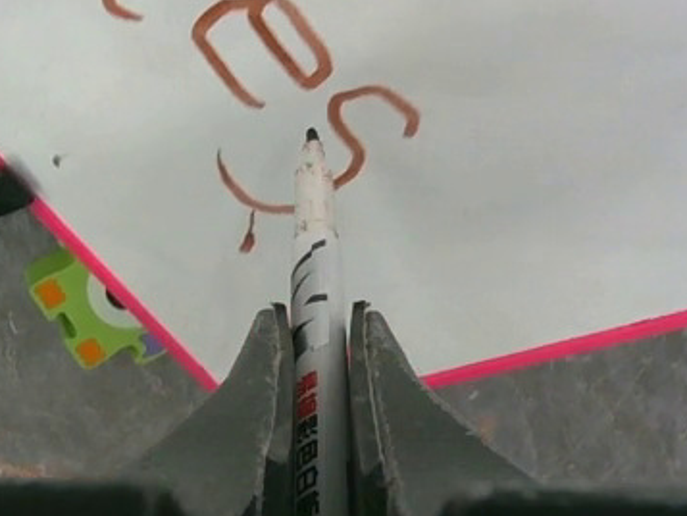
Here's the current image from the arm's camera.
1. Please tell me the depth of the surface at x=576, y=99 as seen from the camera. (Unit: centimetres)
Around 19 cm.
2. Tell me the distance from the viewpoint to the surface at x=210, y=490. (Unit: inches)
Around 3 in.
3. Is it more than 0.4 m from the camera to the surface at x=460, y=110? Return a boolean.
False
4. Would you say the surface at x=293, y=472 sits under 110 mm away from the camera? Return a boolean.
True
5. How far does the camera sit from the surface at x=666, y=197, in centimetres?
Around 20 cm.
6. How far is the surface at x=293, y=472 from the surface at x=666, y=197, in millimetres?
Around 157 mm.
